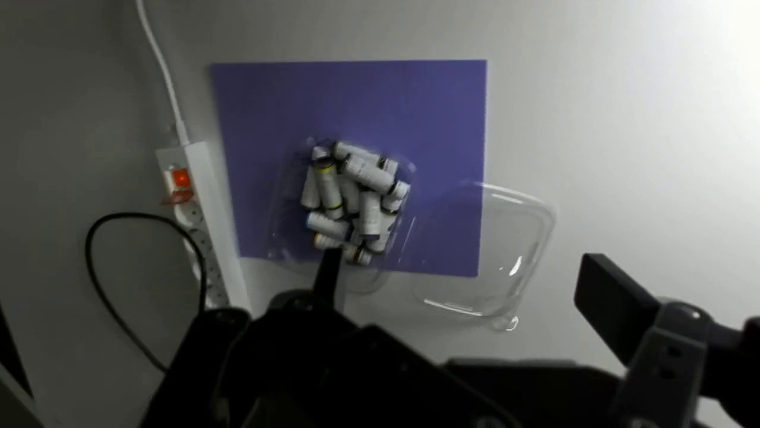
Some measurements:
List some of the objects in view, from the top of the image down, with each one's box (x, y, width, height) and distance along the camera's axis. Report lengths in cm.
1. purple paper sheet: [211, 61, 275, 215], 49.2 cm
2. clear plastic container: [267, 137, 149, 156], 58.9 cm
3. white cylindrical vial: [332, 141, 49, 24], 49.9 cm
4. white cylindrical vial: [312, 146, 32, 73], 49.5 cm
5. white power strip: [156, 146, 74, 163], 58.5 cm
6. white cylindrical vial: [340, 155, 57, 39], 48.4 cm
7. white cylindrical vial: [377, 158, 21, 19], 50.0 cm
8. white cylindrical vial: [300, 166, 21, 44], 53.3 cm
9. white cylindrical vial: [338, 174, 22, 42], 51.8 cm
10. clear plastic lid: [402, 182, 154, 148], 52.0 cm
11. white cylindrical vial: [359, 187, 23, 54], 50.8 cm
12. white cylindrical vial: [381, 196, 23, 18], 51.6 cm
13. white cylindrical vial: [366, 211, 31, 43], 53.7 cm
14. white cylindrical vial: [306, 212, 46, 29], 54.1 cm
15. white cylindrical vial: [343, 244, 29, 22], 54.9 cm

